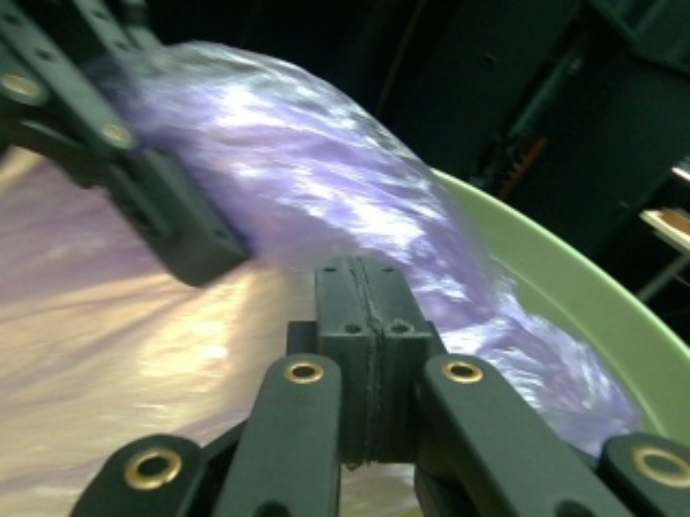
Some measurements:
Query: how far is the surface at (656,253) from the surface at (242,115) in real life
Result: The surface at (242,115) and the surface at (656,253) are 191.1 centimeters apart.
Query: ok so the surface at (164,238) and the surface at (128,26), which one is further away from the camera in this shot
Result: Of the surface at (164,238) and the surface at (128,26), the one sitting further away is the surface at (128,26).
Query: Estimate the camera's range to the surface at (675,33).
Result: Relative to the camera, the surface at (675,33) sits at a depth of 171.2 centimeters.
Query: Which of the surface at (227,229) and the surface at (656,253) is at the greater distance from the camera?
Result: Ranking the surface at (227,229) and the surface at (656,253) by depth, the farther comes out as the surface at (656,253).
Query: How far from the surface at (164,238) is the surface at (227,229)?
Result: The segment joining the surface at (227,229) and the surface at (164,238) has a length of 1.6 centimeters.
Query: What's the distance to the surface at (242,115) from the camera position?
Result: The surface at (242,115) lies at roughly 13.4 centimeters from the camera.
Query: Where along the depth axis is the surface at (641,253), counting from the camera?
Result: The z-distance from the camera to the surface at (641,253) is 172.0 centimeters.
